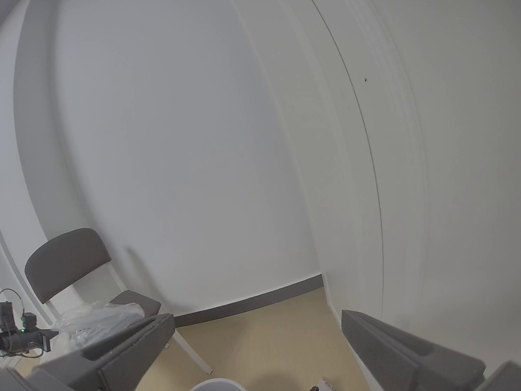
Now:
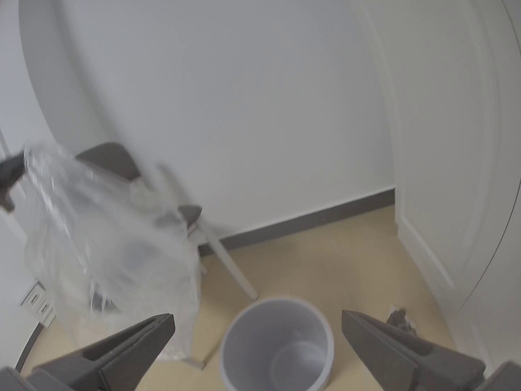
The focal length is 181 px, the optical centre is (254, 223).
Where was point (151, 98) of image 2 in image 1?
[123, 192]
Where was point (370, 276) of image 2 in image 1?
[307, 353]
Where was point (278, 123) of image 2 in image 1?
[228, 225]
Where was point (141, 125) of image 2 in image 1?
[114, 213]
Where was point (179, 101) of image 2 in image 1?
[146, 200]
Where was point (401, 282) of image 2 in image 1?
[333, 357]
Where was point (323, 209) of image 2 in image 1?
[270, 291]
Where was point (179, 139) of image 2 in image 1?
[146, 231]
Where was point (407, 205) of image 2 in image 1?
[331, 297]
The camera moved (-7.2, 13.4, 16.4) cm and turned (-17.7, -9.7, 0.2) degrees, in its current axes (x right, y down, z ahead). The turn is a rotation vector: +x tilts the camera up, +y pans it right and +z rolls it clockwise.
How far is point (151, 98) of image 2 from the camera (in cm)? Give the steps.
Same point in image 1: (123, 192)
Lens distortion: too large to triangulate
Depth by eye ≈ 59.4 cm
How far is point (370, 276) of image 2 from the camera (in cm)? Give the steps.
Same point in image 1: (307, 353)
Lens distortion: too large to triangulate
Depth by eye ≈ 55.1 cm
